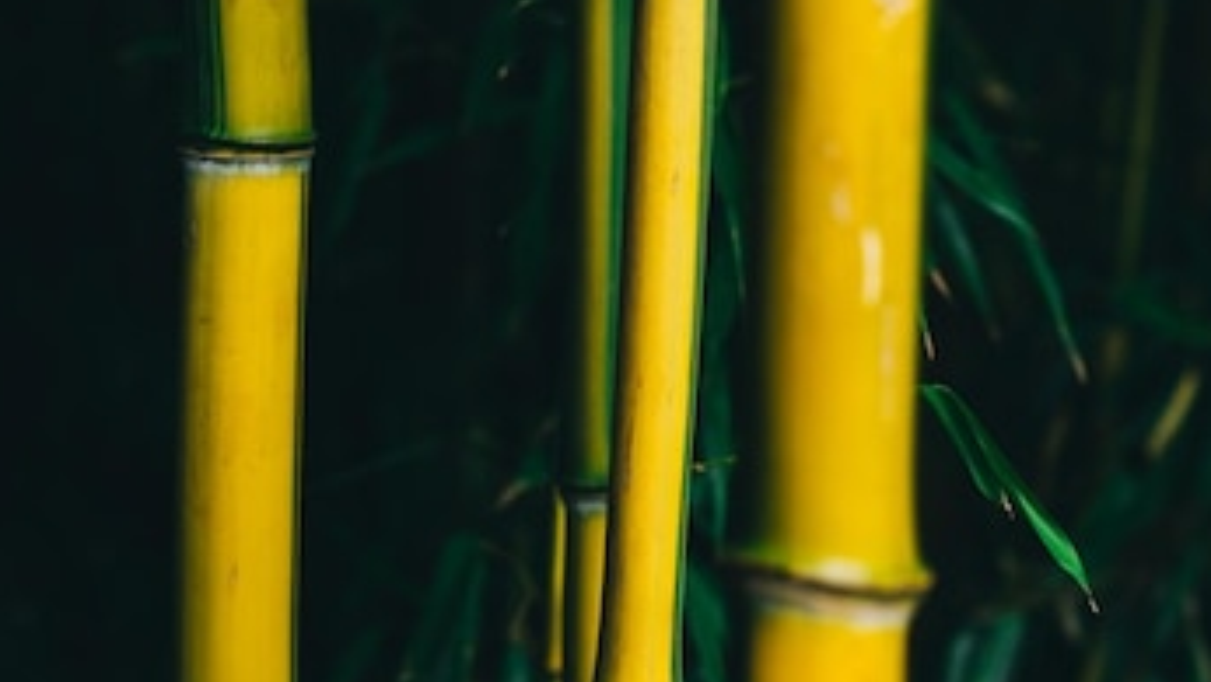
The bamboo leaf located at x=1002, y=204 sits 107 centimeters from the camera.
